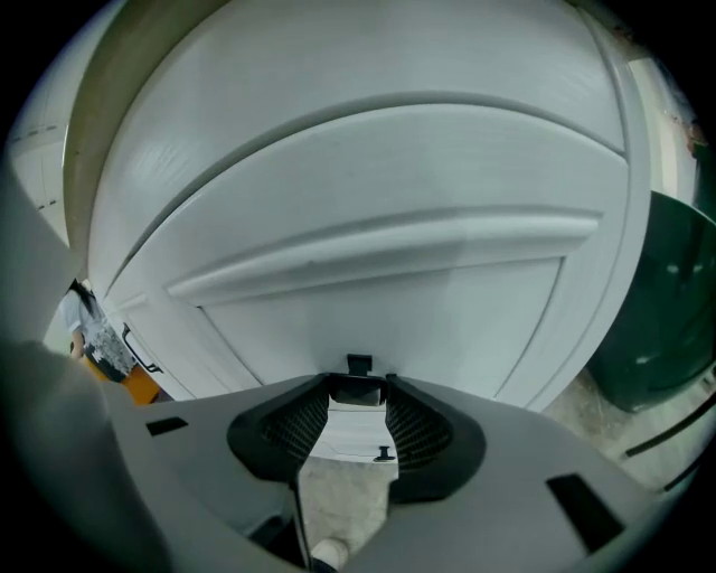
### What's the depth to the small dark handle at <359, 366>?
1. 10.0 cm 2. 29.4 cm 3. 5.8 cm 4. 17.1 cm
1.

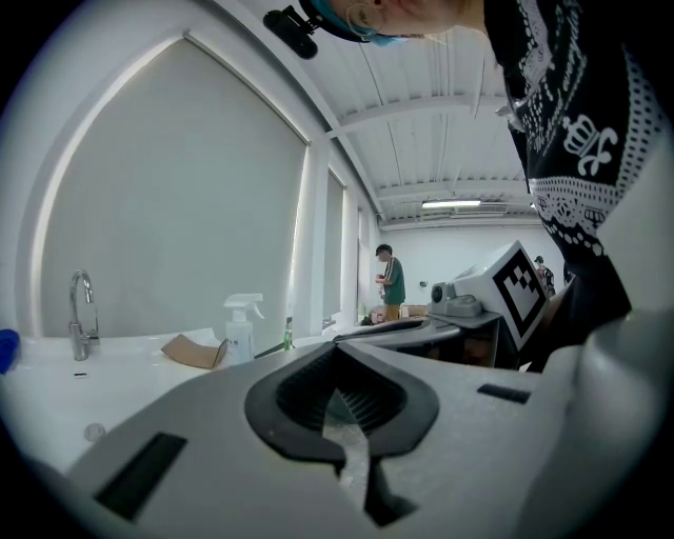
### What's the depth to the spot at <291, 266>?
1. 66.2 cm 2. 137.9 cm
2.

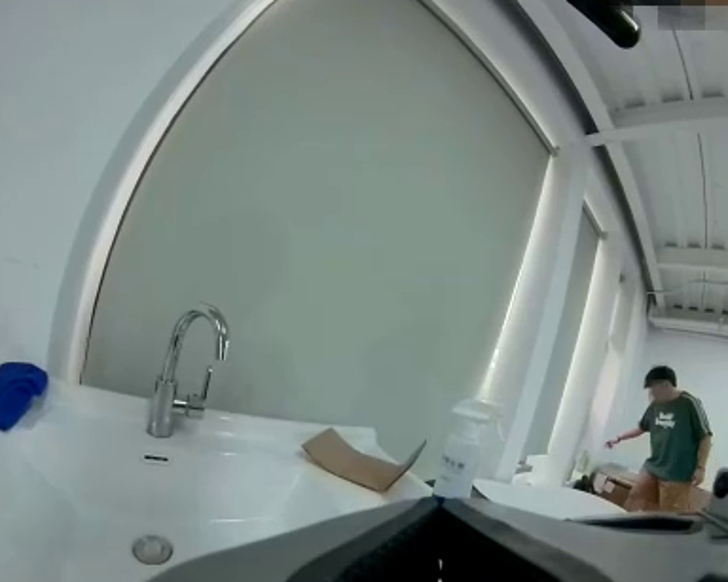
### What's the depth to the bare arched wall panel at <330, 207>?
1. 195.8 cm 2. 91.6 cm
2.

